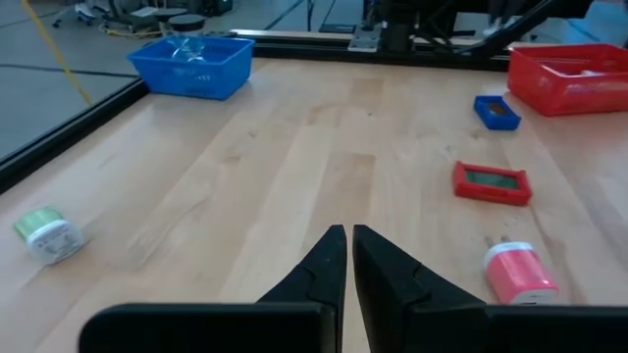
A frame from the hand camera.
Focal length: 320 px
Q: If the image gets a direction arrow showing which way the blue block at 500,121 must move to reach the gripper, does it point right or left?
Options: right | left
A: left
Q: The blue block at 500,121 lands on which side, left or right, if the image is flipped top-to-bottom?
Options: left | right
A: right
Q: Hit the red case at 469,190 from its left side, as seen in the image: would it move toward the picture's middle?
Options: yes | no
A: no
